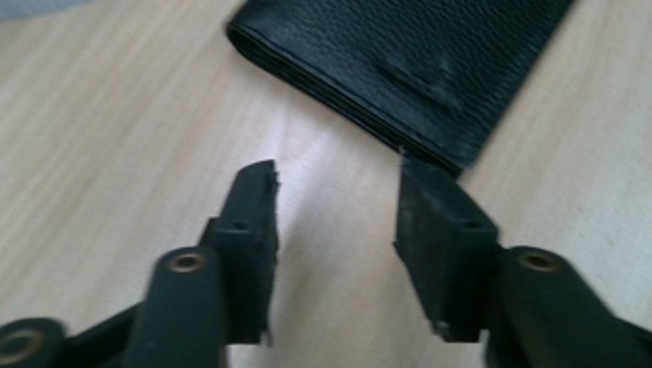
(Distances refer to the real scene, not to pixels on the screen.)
The distance from point x=6, y=163 to point x=31, y=173 is 1.0 centimeters.
Of point x=14, y=353 and point x=75, y=29, the camera is closer to point x=14, y=353.
Point x=422, y=31 and point x=14, y=353 sit about 13.4 centimeters from each other.
As far as I can tell, point x=568, y=169 is 14.2 centimeters from the camera.
The scene depth at point x=422, y=31 is 13.8 centimeters.
The camera is separated from point x=31, y=173 by 13.7 centimeters.
Seen from the camera, point x=238, y=31 lies at a depth of 13.6 centimeters.
